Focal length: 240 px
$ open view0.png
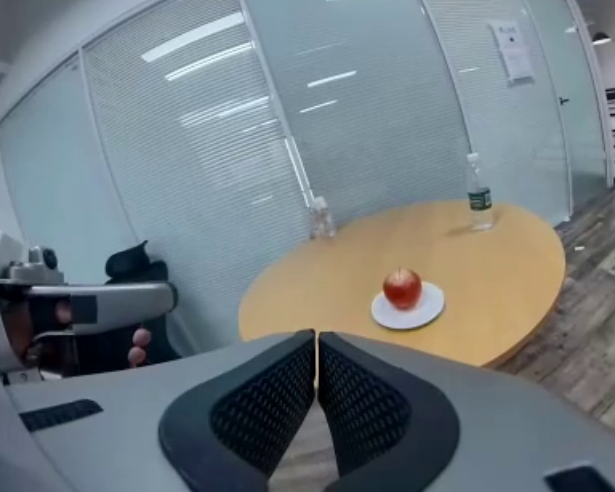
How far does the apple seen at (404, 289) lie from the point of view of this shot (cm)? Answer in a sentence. The z-distance from the camera to the apple seen at (404, 289) is 44.5 cm.
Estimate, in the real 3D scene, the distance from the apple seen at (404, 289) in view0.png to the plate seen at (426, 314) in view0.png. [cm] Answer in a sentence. Between the apple seen at (404, 289) in view0.png and the plate seen at (426, 314) in view0.png, the distance is 6.6 cm.
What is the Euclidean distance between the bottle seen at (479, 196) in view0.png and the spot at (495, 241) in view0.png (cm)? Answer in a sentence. The bottle seen at (479, 196) in view0.png and the spot at (495, 241) in view0.png sit about 13.6 cm from each other.
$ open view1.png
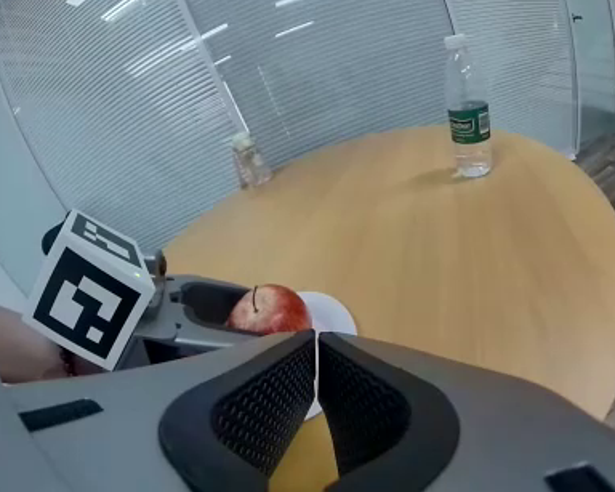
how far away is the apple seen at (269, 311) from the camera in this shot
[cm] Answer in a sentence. The distance from the camera to the apple seen at (269, 311) is 20.8 cm.
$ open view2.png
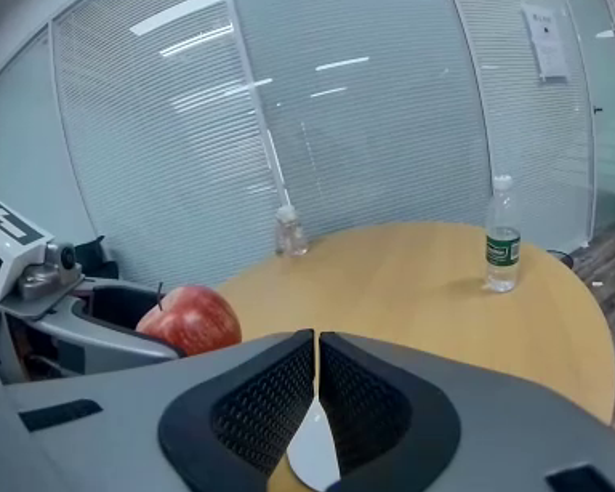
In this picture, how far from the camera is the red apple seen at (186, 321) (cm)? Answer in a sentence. The red apple seen at (186, 321) lies at roughly 14.7 cm from the camera.
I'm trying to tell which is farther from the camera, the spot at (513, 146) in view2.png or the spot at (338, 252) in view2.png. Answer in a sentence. Between the spot at (513, 146) in view2.png and the spot at (338, 252) in view2.png, the more distant from the lens is the spot at (513, 146) in view2.png.
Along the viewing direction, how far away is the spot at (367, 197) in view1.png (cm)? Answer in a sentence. The estimated depth of the spot at (367, 197) in view1.png from the camera is 44.2 cm.
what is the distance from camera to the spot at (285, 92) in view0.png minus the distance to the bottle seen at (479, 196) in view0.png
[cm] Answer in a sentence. Relative to the bottle seen at (479, 196) in view0.png, the spot at (285, 92) in view0.png is further back by 52.5 cm.
